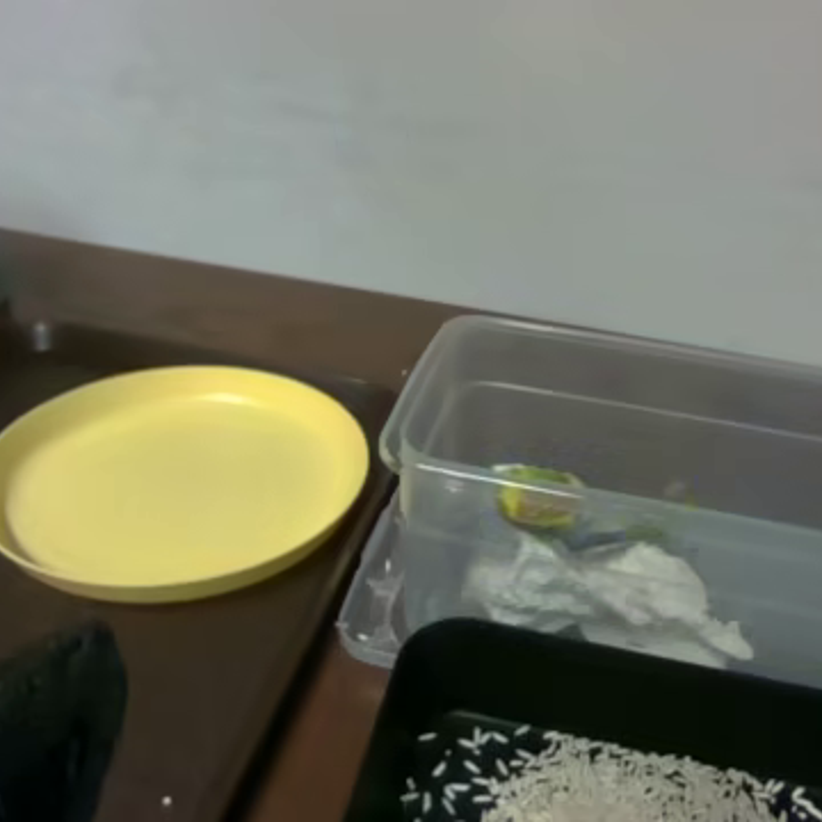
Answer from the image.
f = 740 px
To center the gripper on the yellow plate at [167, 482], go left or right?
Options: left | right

left

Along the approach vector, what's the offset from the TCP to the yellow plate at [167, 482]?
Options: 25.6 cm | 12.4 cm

25.6 cm

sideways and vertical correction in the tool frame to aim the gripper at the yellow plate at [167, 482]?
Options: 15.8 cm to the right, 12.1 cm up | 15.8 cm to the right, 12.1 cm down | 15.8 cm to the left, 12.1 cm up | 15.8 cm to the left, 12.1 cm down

15.8 cm to the left, 12.1 cm down

